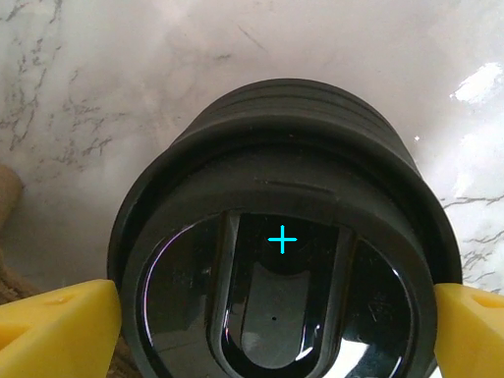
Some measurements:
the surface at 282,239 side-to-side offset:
2 millimeters to the right
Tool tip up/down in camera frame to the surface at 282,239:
up
